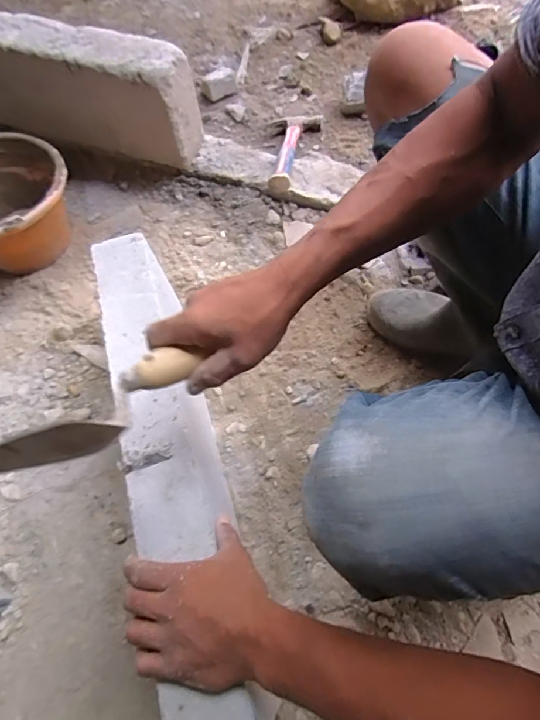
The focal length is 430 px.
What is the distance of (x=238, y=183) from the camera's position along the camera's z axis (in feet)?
2.81

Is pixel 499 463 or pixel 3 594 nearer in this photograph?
pixel 499 463

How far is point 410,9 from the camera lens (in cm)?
105.4

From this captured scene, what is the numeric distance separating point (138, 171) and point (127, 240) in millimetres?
399

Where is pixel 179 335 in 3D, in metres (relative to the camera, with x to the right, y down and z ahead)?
(-0.074, -0.022, 0.355)

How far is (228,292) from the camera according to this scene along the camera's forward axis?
0.35 meters

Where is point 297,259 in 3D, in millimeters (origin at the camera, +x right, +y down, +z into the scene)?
(23, -83, 343)

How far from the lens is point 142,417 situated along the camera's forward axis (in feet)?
1.61

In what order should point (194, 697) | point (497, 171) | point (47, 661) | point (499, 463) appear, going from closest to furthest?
point (499, 463) → point (497, 171) → point (194, 697) → point (47, 661)

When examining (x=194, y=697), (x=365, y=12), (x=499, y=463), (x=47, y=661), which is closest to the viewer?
(x=499, y=463)

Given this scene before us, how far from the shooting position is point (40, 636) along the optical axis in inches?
23.47

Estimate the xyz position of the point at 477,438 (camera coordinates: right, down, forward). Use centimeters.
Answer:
(14.1, 5.2, 28.6)

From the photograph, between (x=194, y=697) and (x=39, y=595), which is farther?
(x=39, y=595)

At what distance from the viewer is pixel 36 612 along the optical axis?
1.992 ft

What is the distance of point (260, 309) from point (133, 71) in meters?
0.61

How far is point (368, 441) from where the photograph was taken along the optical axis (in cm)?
27.6

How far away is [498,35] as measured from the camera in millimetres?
1036

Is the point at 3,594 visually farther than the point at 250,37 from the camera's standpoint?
No

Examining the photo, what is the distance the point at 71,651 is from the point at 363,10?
1.44 m

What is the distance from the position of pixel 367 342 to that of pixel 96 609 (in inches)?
21.94

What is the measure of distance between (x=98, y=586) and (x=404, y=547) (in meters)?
0.52

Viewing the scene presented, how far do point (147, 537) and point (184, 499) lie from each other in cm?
4.8

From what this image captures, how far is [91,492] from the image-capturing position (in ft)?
2.16
